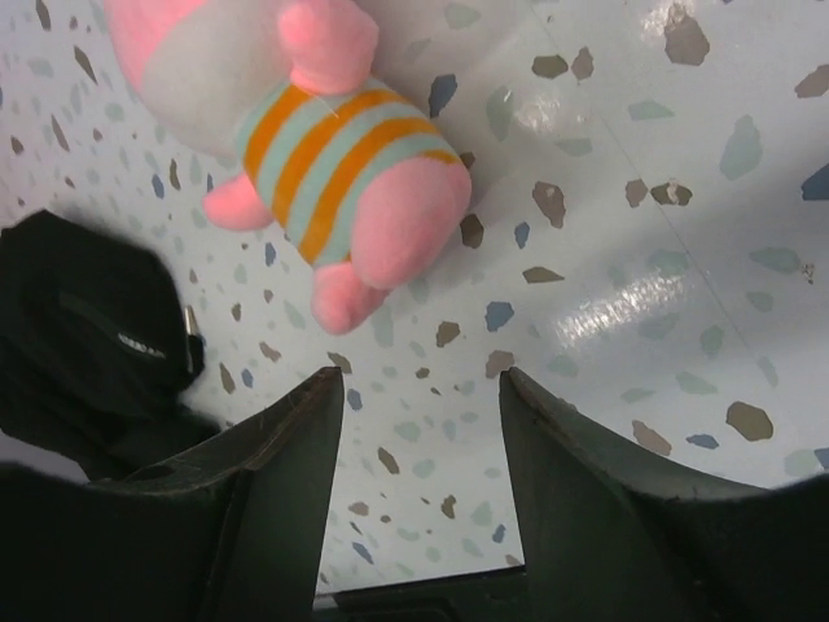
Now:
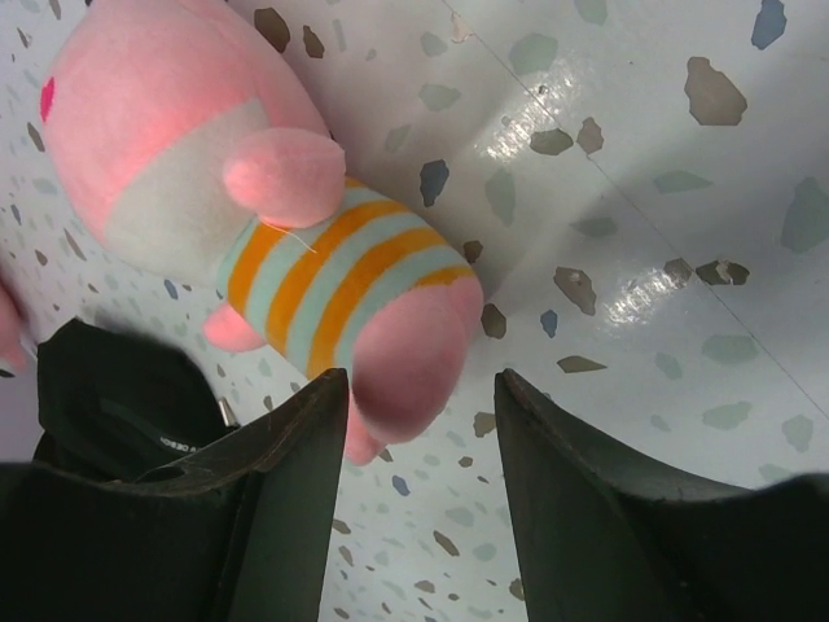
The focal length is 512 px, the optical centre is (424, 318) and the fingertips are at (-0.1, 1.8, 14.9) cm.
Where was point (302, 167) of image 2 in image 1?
[347, 22]
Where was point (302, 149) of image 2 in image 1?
[349, 10]
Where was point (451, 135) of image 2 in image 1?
[465, 52]
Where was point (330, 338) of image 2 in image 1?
[336, 197]
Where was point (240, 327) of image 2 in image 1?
[245, 198]
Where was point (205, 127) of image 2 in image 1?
out of view
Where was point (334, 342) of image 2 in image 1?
[339, 201]
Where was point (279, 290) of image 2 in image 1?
[296, 148]
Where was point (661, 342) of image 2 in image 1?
[613, 256]
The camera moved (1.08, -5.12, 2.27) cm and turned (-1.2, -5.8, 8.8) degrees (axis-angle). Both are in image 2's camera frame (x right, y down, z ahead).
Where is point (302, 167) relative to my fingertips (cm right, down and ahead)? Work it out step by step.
In image 1: (347, 22)
Lens distortion: small
Without the rotation = (347, 22) rotated by (1.2, 5.8, -8.8) degrees = (354, 23)
Shift in y = 23 - 167 = -144 px
Pixels from centre = 23 - 318 = -295 px
Depth = (focal length * move down - pixels from centre * move ahead) / shift = (512 * (-5.12) - (-295) * 2.27) / (-144) = (-2621.44 - (-669.65)) / (-144) = -1951.79 / (-144) = 13.6 cm
Right of the camera = (x - centre x) * depth / focal length = (302 - 424) * 13.6 / 512 = -3.2 cm
Down from the camera = (y - centre y) * depth / focal length = (167 - 318) * 13.6 / 512 = -4.0 cm
From the fingertips = (right, down, depth) - fingertips = (-3.2, -4.0, 13.6) - (-0.1, 1.8, 14.9) = (-3.1, -5.8, -1.3) cm
Between the fingers? no
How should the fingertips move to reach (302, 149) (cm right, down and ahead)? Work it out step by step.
In image 1: (349, 10)
Lens distortion: small
Without the rotation = (349, 10) rotated by (1.2, 5.8, -8.8) degrees = (354, 11)
Shift in y = 11 - 149 = -138 px
Pixels from centre = 11 - 318 = -307 px
Depth = (focal length * move down - pixels from centre * move ahead) / shift = (512 * (-5.12) - (-307) * 2.27) / (-138) = (-2621.44 - (-696.89)) / (-138) = -1924.55 / (-138) = 13.9 cm
Right of the camera = (x - centre x) * depth / focal length = (302 - 424) * 13.9 / 512 = -3.3 cm
Down from the camera = (y - centre y) * depth / focal length = (149 - 318) * 13.9 / 512 = -4.6 cm
From the fingertips = (right, down, depth) - fingertips = (-3.3, -4.6, 13.9) - (-0.1, 1.8, 14.9) = (-3.2, -6.4, -1.0) cm
Between the fingers? no
